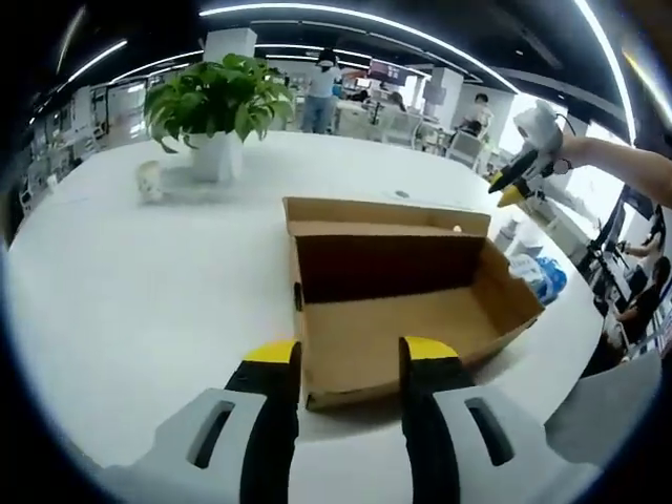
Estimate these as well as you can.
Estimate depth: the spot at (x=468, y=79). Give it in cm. 450.4
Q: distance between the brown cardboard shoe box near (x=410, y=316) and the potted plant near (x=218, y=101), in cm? 49.4
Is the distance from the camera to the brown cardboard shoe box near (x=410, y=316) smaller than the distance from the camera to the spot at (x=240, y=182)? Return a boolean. True
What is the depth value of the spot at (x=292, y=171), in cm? 56.0
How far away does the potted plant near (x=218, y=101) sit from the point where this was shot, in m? 0.311
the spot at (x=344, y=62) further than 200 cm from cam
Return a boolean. True
